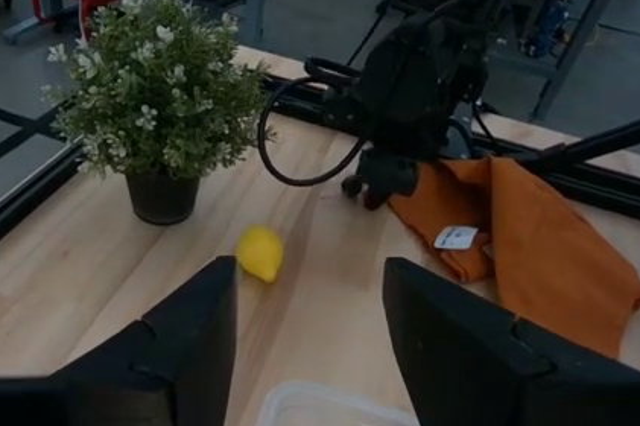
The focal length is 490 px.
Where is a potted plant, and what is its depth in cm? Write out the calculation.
Position in the image: (161, 104)
Opposite edges: (89, 31), (232, 164)
Apparent size = √((232 - 89)² + (164 - 31)²) = 195 px
Physical size ≈ 15.9 cm
Distance = focal length · physical size / apparent size = 490 · 15.9 / 195 = 40.0 cm
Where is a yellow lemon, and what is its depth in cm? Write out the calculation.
Position in the image: (259, 253)
Opposite edges: (237, 244), (281, 260)
Apparent size = √((281 - 237)² + (260 - 244)²) = 47 px
Physical size ≈ 4.5 cm
Distance = focal length · physical size / apparent size = 490 · 4.5 / 47 = 46.9 cm
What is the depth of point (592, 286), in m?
0.490
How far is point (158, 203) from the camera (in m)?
0.482
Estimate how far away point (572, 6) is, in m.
3.197
